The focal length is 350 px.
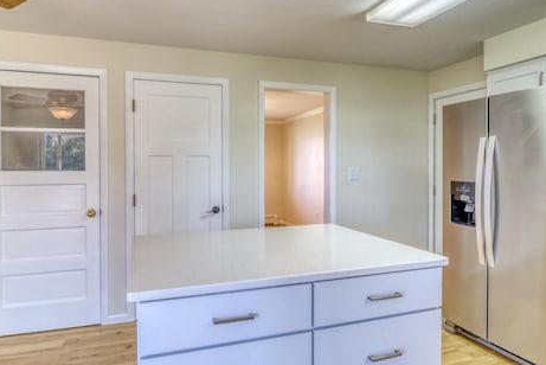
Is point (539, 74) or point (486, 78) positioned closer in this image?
point (539, 74)

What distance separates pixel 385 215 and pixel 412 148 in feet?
2.56

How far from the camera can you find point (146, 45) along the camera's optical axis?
2.82 metres

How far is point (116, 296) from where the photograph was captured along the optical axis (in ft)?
9.32

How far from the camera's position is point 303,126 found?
257 inches

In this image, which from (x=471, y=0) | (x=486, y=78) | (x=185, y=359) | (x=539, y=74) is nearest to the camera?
(x=185, y=359)

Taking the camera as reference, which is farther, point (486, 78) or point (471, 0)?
point (486, 78)

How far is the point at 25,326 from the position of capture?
2622 millimetres

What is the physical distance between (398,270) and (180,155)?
7.00ft

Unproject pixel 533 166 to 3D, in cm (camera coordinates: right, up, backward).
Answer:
(152, 10, -212)

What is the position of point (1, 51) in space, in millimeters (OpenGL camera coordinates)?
(-2015, 972, -2477)

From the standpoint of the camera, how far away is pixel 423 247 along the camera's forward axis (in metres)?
3.92

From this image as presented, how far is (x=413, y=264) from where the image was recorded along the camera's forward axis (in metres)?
1.37

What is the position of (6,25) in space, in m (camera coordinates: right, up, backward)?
(-1.90, 1.12, -2.37)

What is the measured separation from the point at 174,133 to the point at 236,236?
1.43 m

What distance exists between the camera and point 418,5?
2.05 m

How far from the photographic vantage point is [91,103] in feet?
8.92

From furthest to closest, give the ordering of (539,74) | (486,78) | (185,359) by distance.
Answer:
(486,78) > (539,74) > (185,359)

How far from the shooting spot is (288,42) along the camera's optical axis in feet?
9.25

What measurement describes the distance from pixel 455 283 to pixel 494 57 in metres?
1.79

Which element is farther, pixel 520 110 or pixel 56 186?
pixel 56 186

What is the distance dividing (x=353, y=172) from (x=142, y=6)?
239cm

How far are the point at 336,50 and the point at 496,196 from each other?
169 centimetres
